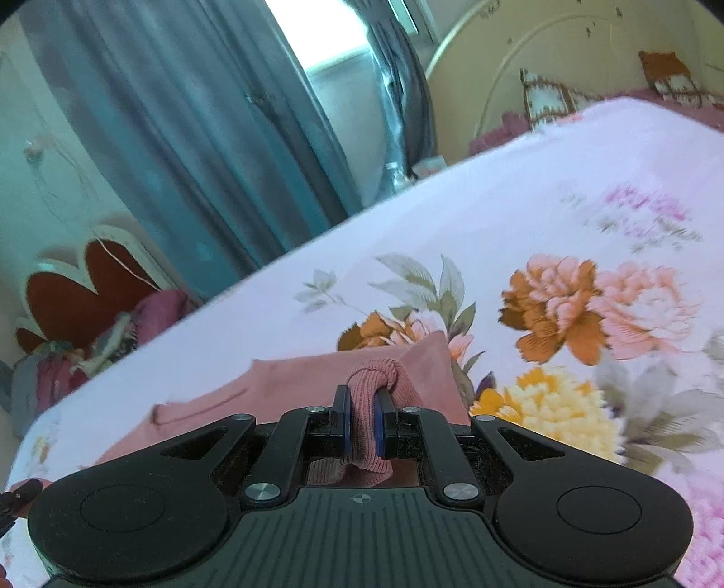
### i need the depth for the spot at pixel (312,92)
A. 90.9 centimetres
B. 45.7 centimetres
A

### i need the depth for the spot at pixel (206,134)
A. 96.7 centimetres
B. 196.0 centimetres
A

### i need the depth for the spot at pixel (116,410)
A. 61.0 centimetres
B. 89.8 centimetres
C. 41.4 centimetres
C

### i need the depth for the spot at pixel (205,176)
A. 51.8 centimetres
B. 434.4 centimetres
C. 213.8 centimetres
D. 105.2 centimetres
D

